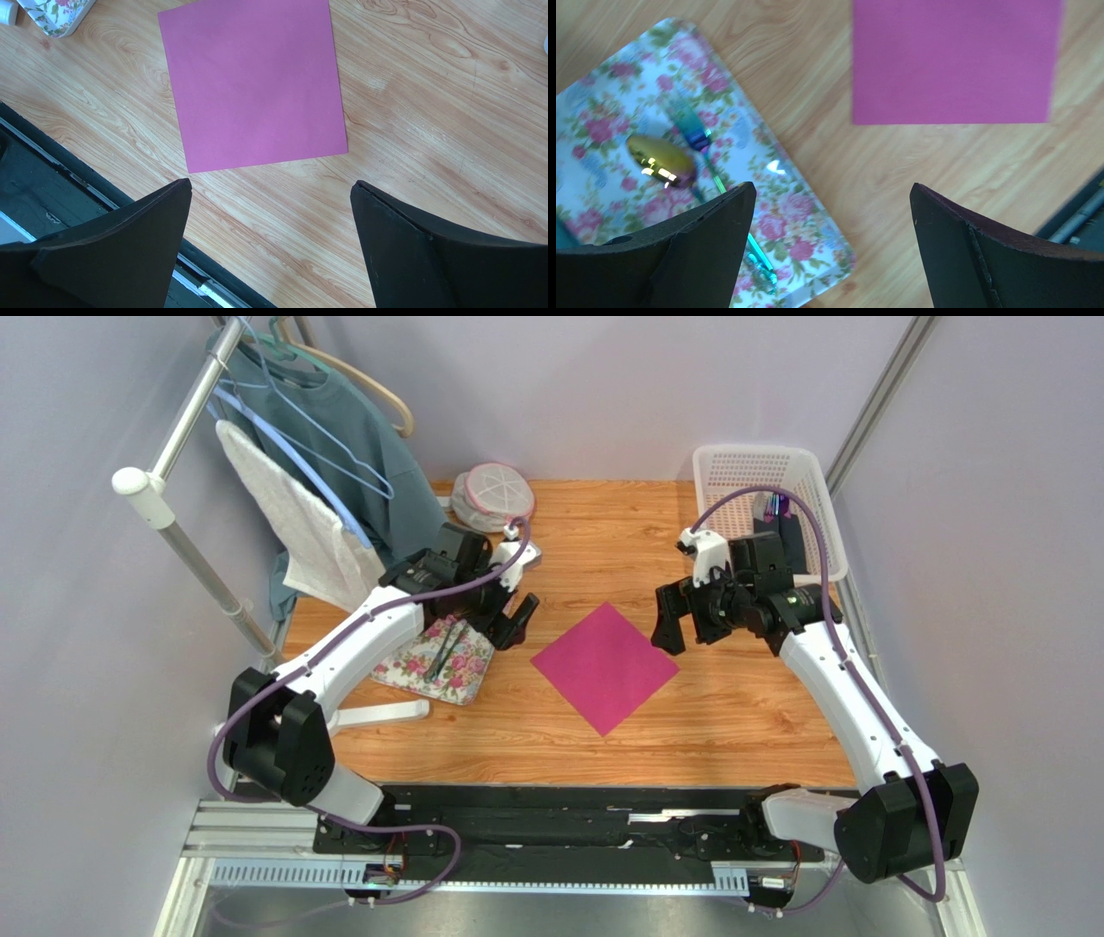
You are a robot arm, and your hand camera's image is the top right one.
How far are the pincers' tips from the fork seen at [692, 131] in cm? Tell me briefly.
Answer: 18.4 centimetres.
How far are the pincers' tips from the floral-print tray seen at [806, 224] in cm? Tell me briefly.
Answer: 15.3 centimetres.
How far are the pincers' tips from the spoon seen at [660, 160] in cm? Tell me briefly.
Answer: 17.6 centimetres.
